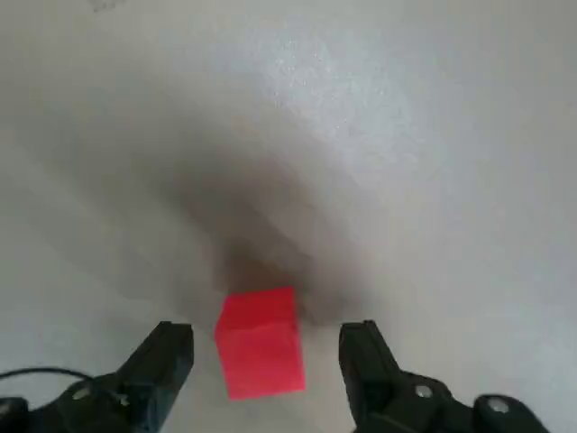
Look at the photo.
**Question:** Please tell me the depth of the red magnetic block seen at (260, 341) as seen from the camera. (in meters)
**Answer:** 0.15 m

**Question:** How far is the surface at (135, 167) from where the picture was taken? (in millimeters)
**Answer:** 158 mm

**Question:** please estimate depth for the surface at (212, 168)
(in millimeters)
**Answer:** 160 mm

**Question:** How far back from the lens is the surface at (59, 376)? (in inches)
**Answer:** 7 in

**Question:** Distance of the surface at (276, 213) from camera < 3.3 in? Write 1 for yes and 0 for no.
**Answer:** 0

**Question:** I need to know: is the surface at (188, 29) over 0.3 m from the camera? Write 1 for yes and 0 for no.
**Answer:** 0

